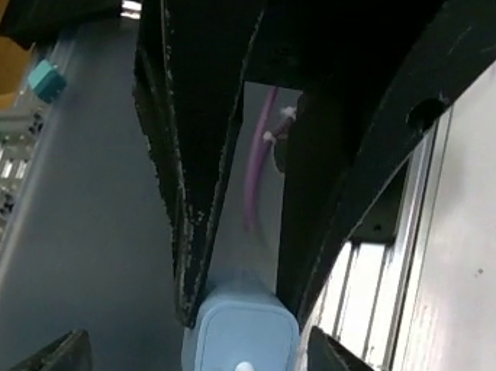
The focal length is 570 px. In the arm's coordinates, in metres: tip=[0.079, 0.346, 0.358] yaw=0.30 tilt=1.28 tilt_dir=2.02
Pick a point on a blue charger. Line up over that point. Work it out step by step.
Blue charger: at (242, 323)
Going straight down, the gripper lands at: (207, 346)
Offset right in the image ≈ 0.009 m
Offset up in the image ≈ 0.006 m
Image right, in the arm's axes = (cos(yaw), sin(yaw)) = (cos(0.30), sin(0.30)) = (0.955, 0.296)
Image up, in the arm's axes = (-sin(yaw), cos(yaw)) = (-0.296, 0.955)
Move = offset right × image right + offset up × image up = 0.009 × (0.955, 0.296) + 0.006 × (-0.296, 0.955) = (0.007, 0.008) m
Goal = tip + move = (0.079, 0.346) + (0.007, 0.008) = (0.086, 0.354) m
Length of the move = √(0.007² + 0.008²) = 0.011 m
Lined up before the move (within 0.02 m)? 0.011 < 0.02, so yes
